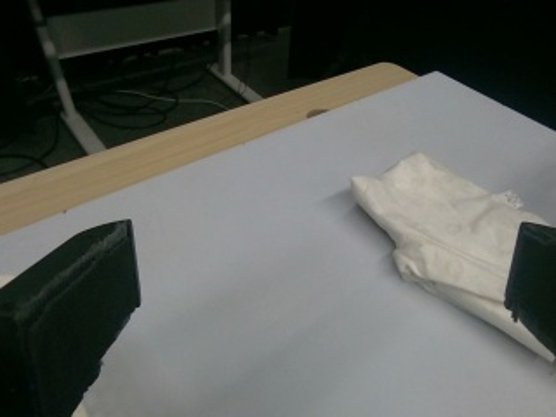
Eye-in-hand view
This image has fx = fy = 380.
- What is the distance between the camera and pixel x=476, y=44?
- Around 0.879m.
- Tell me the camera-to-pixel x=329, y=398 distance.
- Around 0.257m.
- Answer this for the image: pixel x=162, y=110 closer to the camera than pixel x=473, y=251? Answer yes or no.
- No.
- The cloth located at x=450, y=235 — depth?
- Around 0.349m.
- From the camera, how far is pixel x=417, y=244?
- Around 0.320m.
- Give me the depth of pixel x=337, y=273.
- Around 0.330m.
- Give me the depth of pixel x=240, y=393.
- Around 0.256m.
